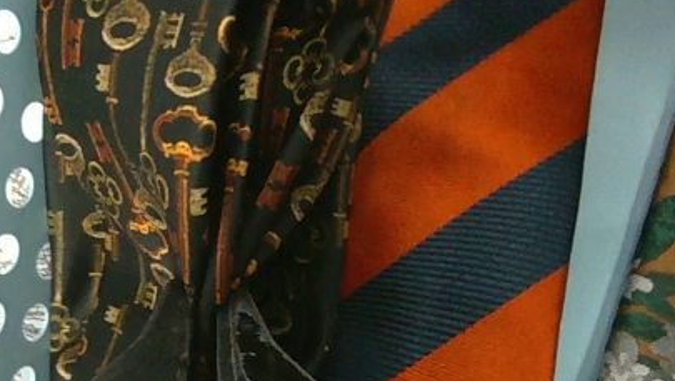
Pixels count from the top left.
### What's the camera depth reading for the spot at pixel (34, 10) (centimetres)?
About 13.9 centimeters.

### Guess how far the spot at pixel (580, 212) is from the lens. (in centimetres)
About 15.5 centimeters.

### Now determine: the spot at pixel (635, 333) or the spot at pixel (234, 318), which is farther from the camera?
The spot at pixel (635, 333).

